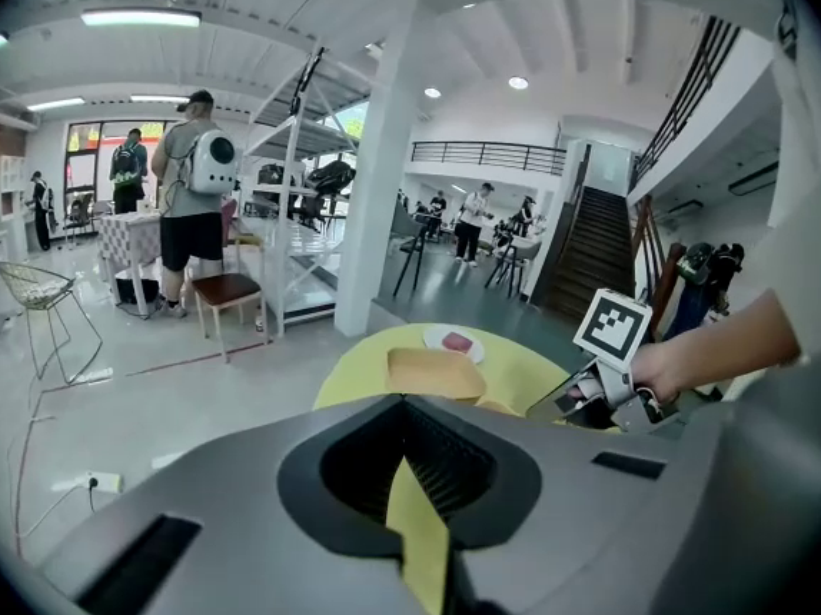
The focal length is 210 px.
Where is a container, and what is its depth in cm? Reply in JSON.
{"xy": [435, 372], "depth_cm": 39.8}
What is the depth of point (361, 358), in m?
0.396
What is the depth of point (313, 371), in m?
1.217
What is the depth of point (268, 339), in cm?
131.4
